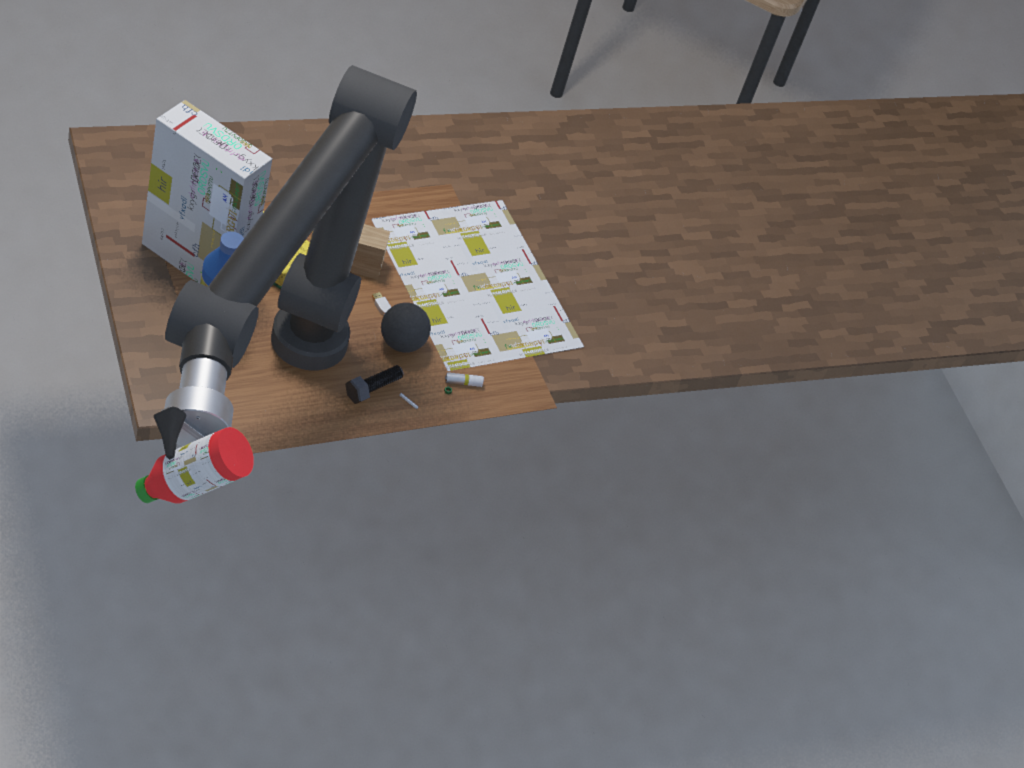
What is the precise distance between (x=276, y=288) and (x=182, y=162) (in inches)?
9.50

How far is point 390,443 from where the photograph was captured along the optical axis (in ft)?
11.567

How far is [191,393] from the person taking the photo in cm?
228.0

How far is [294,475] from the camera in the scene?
11.261 feet

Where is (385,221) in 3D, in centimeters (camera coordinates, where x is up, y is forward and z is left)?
(23.4, 289.6, 18.3)

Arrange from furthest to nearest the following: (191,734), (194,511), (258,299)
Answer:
(194,511) → (191,734) → (258,299)

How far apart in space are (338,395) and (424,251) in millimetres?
314

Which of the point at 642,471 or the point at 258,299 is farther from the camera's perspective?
the point at 642,471

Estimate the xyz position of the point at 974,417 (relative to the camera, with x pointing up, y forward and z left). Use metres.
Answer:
(-0.064, 3.863, -0.890)

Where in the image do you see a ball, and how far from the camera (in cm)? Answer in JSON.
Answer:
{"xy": [405, 327], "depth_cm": 268.7}

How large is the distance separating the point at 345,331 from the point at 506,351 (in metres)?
0.235

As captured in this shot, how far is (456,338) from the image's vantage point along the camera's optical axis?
2.775 meters

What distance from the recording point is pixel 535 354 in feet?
9.146

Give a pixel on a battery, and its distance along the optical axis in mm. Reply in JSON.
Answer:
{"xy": [464, 379], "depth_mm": 2711}

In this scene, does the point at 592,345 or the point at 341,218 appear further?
the point at 592,345

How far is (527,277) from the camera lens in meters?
2.884

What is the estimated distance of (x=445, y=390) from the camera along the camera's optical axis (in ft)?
8.860

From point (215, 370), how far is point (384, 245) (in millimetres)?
515

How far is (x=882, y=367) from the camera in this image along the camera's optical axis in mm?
2942
